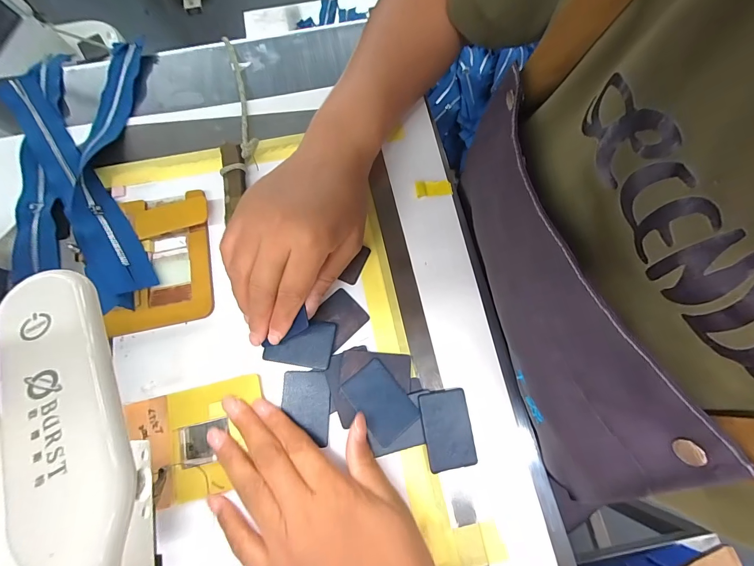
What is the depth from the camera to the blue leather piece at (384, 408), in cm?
24.9
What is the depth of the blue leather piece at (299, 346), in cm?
26.4
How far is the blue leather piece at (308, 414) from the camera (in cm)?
25.0
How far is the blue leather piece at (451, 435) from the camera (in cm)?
24.8
